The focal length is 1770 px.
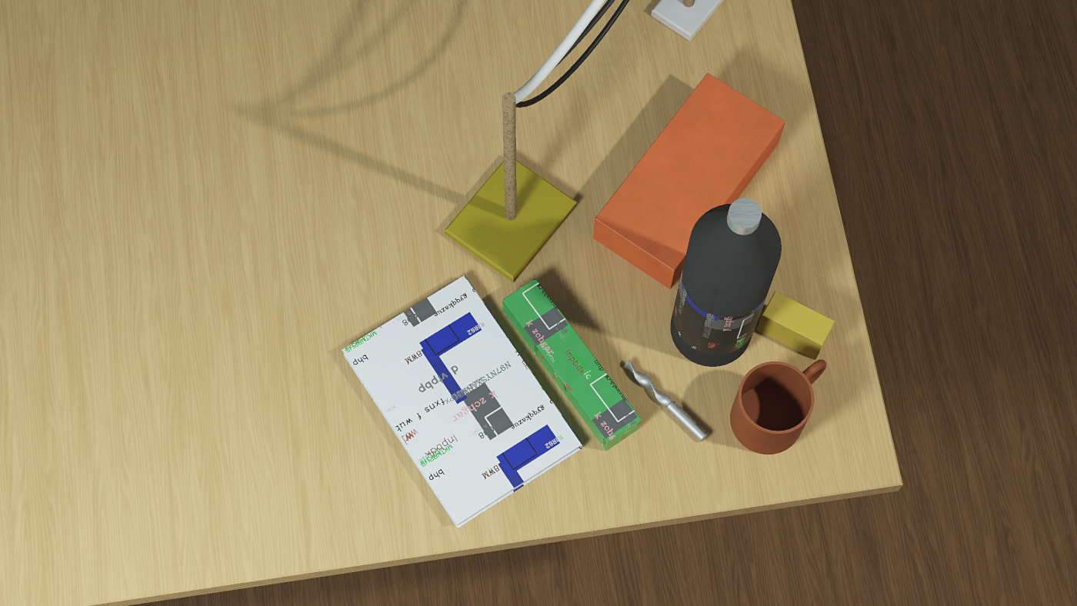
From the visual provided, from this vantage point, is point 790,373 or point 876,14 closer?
point 790,373

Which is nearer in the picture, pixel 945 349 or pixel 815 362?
pixel 815 362

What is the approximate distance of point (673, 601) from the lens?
256.5 cm

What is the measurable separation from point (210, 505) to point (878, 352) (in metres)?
1.230

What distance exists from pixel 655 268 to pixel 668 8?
0.326m

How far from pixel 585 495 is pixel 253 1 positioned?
69.4 centimetres

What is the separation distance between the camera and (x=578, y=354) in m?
1.853

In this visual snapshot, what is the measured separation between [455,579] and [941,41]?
1.178 m

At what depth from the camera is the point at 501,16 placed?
80.05 inches

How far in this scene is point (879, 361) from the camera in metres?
2.696

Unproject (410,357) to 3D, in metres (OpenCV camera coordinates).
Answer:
(-0.135, 0.057, 1.870)

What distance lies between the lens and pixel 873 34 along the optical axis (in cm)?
289.2

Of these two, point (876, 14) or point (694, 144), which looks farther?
point (876, 14)

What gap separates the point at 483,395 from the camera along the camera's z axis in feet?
6.089

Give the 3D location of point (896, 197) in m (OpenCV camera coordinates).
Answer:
(0.564, -0.167, 2.791)

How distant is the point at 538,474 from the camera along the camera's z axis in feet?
6.046

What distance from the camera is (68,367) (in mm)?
1881
